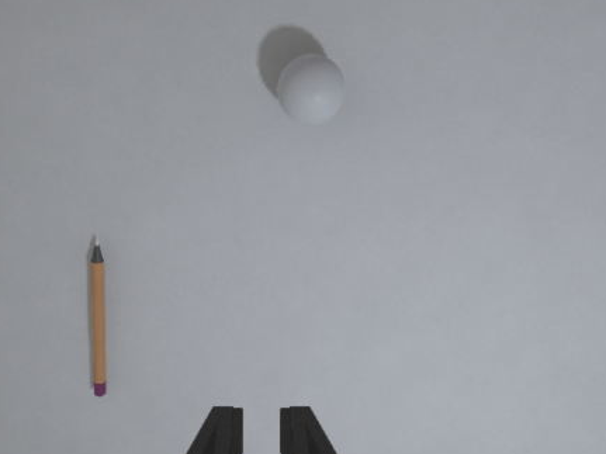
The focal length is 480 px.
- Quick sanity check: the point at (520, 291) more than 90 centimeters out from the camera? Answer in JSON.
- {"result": false}
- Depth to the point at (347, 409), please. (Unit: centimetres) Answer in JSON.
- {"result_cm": 44.0}
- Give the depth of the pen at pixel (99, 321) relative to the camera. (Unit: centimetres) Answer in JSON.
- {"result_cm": 36.9}
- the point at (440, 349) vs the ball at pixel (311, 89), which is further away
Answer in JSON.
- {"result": "point at (440, 349)"}
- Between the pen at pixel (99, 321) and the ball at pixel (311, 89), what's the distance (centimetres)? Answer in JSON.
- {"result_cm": 24.3}
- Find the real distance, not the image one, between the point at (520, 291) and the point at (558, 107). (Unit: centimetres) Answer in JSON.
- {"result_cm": 14.6}
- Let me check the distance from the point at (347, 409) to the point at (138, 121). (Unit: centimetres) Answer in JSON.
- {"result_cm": 30.7}
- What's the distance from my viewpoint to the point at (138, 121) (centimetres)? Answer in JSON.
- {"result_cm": 32.5}
